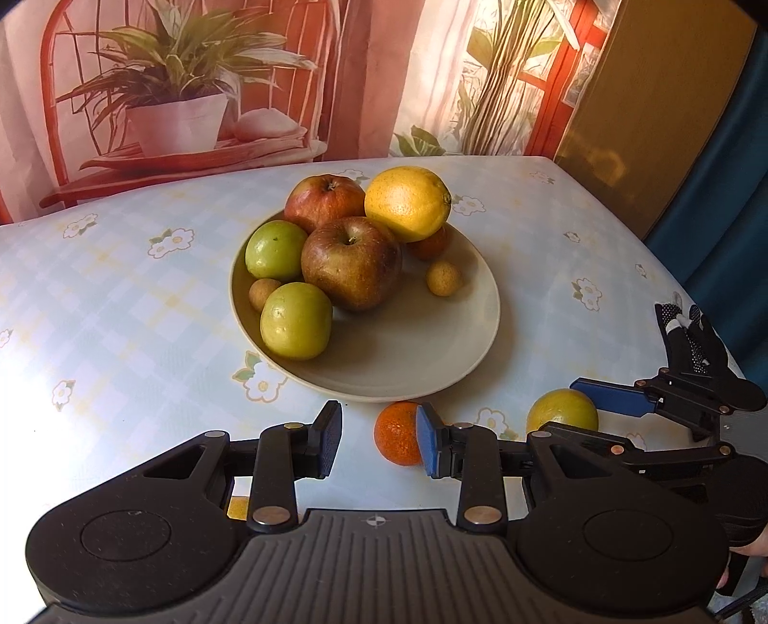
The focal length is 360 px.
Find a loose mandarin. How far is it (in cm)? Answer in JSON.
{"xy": [396, 435], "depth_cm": 18.5}
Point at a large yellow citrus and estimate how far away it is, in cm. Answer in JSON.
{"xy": [407, 202], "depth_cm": 22.8}
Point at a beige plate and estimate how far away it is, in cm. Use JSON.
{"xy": [408, 355], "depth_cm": 24.4}
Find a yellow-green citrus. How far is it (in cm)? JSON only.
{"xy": [562, 412], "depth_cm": 18.4}
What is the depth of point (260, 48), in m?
0.332
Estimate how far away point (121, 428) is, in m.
0.180
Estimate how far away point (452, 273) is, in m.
0.270
